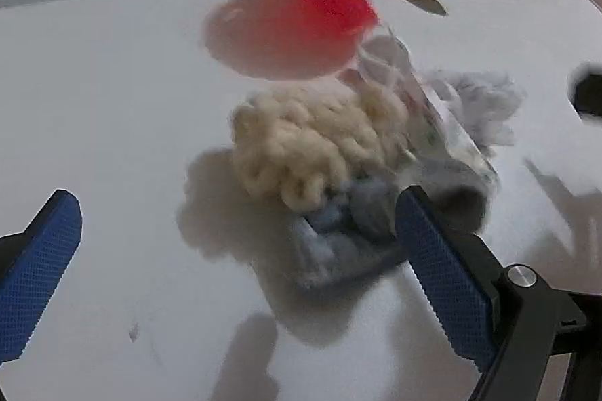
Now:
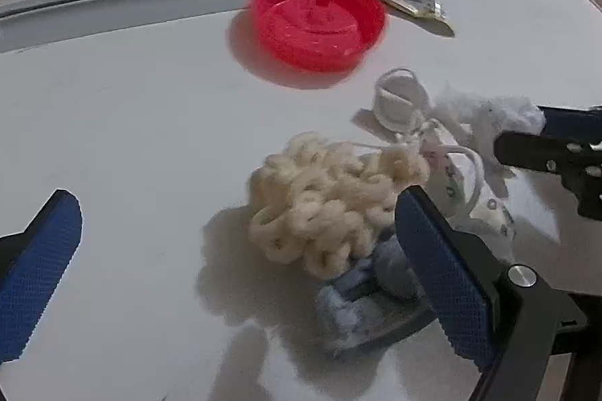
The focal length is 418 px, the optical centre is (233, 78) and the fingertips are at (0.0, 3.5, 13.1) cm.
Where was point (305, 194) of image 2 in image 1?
[282, 123]
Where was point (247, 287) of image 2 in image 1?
[225, 220]
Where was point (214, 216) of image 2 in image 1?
[198, 155]
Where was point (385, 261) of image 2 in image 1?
[361, 198]
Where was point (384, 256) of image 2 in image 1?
[360, 193]
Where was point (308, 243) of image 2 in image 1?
[284, 171]
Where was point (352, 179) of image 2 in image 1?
[329, 112]
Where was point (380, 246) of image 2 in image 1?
[358, 186]
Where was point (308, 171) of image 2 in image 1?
[287, 105]
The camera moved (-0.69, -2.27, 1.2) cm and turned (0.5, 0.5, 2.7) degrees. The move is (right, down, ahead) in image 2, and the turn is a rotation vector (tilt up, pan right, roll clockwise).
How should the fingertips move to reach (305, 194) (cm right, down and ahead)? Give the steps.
In image 1: (282, 123)
Lens distortion: small
Corrected for the turn = (282, 123) rotated by (-0.5, -0.5, -2.7) degrees = (281, 124)
Shift in y = 124 - 194 = -70 px
Pixels from centre = 124 - 78 = 46 px
Depth = (focal length * move down - pixels from centre * move ahead) / shift = (418 * (-2.27) - 46 * 1.2) / (-70) = (-948.86 - 55.2) / (-70) = -1004.06 / (-70) = 14.3 cm
Right of the camera: about 2.6 cm
Down from the camera: about 4.1 cm
From the fingertips = (right, down, depth) - fingertips = (2.6, 4.1, 14.3) - (0.0, 3.5, 13.1) = (2.6, 0.6, 1.2) cm
Between the fingers? maybe
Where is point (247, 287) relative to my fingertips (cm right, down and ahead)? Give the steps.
In image 1: (225, 220)
Lens distortion: too large to triangulate
Estimated depth: about 15.5 cm
Right of the camera: about 0.6 cm
Down from the camera: about 8.5 cm
From the fingertips = (right, down, depth) - fingertips = (0.6, 8.5, 15.5) - (0.0, 3.5, 13.1) = (0.6, 5.0, 2.4) cm
Between the fingers? no
